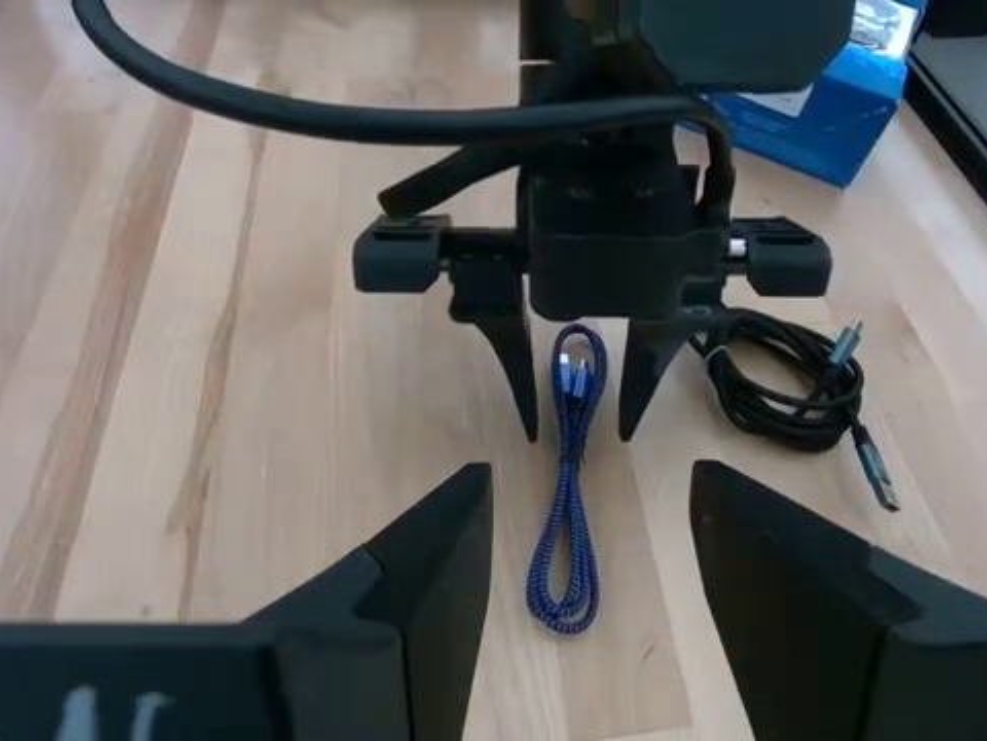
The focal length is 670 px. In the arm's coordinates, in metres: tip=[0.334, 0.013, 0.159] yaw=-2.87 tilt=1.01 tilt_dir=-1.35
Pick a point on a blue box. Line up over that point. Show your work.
Blue box: pixel (813, 126)
Going straight down, the gripper lands at: (509, 700)
Error right in the image ≈ 0.188 m
Error up in the image ≈ 0.333 m
Image right, in the arm's axes = (cos(yaw), sin(yaw)) = (cos(-2.87), sin(-2.87)) = (-0.963, -0.268)
Image up, in the arm's axes = (-sin(yaw), cos(yaw)) = (0.268, -0.963)
Move = error right × image right + error up × image up = 0.188 × (-0.963, -0.268) + 0.333 × (0.268, -0.963) = (-0.092, -0.371) m
New position = tip + move = (0.334, 0.013) + (-0.092, -0.371) = (0.242, -0.358) m
Length of the move = √((-0.092)² + (-0.371)²) = 0.382 m
Lined up before moving (within 0.02 m)? 0.382 ≥ 0.02, so no
